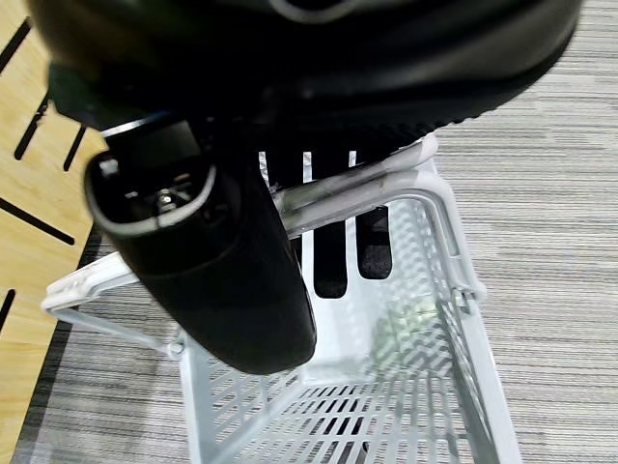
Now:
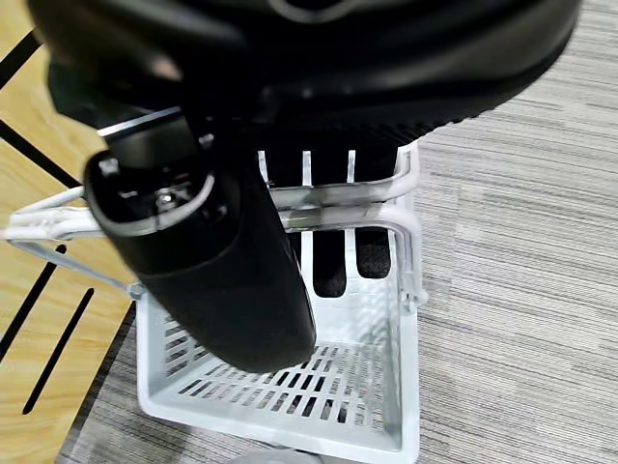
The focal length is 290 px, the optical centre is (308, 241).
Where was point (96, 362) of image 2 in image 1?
[35, 365]
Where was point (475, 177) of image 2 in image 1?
hidden
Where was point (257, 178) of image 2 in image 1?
on the gripper
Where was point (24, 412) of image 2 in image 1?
out of view
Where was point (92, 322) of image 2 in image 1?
[20, 324]
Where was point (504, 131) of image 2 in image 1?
hidden
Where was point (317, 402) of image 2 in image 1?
hidden
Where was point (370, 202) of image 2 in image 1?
moved
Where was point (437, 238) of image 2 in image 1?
hidden
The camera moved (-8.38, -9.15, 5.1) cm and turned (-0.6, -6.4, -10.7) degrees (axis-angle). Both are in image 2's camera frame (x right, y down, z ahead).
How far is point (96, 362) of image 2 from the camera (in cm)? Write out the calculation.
In image 1: (35, 365)
Lens distortion: small
Without the rotation = (35, 365) rotated by (0.6, 6.4, 10.7) degrees = (76, 305)
Disparity in y = 305 - 362 = -57 px
Pixels from centre = 305 - 241 = 64 px
Depth = (focal length * move down - pixels from centre * move ahead) / disparity = (290 * (-9.15) - 64 * 5.1) / (-57) = (-2653.5 - 326.4) / (-57) = -2979.9 / (-57) = 52.3 cm
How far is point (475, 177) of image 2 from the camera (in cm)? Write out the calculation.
In image 1: hidden, so can't triangulate
Estimated depth: about 74.2 cm
